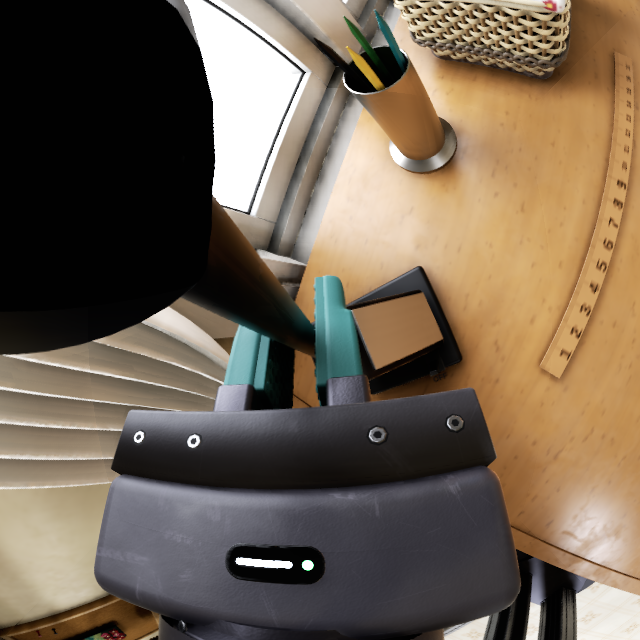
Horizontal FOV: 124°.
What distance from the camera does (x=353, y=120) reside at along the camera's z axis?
412 millimetres

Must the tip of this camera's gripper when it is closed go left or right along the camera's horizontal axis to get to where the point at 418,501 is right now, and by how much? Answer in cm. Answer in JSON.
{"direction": "right", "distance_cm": 2.6}

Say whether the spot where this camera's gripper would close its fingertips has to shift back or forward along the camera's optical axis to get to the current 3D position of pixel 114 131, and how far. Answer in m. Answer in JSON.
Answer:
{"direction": "back", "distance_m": 0.118}

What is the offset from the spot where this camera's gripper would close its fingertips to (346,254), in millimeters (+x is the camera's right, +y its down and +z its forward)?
(41, -80, 237)

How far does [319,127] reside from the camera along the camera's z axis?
409 millimetres

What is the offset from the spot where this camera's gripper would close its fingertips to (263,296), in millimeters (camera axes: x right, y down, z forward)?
(-2, -1, -84)

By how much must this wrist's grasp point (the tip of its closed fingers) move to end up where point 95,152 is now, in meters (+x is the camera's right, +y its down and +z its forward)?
(-0.008, -0.008, -0.118)

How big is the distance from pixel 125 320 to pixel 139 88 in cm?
2.5

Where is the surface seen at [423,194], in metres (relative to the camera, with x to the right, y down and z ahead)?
(0.120, -0.146, 0.308)

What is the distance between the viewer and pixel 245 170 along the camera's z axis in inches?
82.57

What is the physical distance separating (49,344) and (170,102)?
27mm

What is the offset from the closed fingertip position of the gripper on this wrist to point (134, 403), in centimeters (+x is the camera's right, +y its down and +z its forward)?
(-14.7, 7.2, 7.4)

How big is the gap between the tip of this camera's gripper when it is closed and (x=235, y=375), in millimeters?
54

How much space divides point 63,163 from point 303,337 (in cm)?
8.3

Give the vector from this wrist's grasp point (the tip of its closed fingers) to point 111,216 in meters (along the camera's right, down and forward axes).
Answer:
(-0.007, -0.004, -0.115)

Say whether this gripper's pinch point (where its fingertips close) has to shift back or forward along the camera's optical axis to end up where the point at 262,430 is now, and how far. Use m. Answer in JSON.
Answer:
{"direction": "back", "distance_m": 0.067}

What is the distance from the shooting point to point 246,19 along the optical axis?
0.23 m

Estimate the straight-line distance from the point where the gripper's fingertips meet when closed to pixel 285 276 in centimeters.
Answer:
30.3

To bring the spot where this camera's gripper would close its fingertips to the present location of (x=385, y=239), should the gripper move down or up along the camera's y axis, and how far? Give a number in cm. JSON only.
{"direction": "up", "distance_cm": 9.3}

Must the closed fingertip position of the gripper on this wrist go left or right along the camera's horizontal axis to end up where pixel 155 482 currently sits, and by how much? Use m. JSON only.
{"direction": "left", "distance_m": 0.032}
